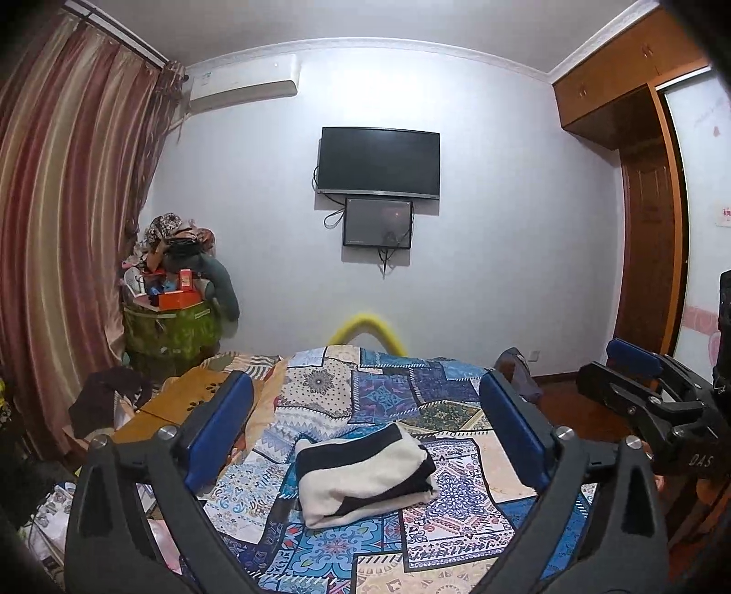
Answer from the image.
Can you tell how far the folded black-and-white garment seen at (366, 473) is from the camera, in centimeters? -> 38 cm
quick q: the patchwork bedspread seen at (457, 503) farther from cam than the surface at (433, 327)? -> No
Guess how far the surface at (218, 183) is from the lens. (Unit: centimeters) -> 165 cm
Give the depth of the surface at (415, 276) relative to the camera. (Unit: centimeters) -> 174 cm
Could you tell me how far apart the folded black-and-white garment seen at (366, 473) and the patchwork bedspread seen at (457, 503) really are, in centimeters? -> 17 cm
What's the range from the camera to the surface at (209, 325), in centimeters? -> 159 cm
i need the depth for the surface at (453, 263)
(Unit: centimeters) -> 173 cm
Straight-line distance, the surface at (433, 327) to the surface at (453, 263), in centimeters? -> 44 cm
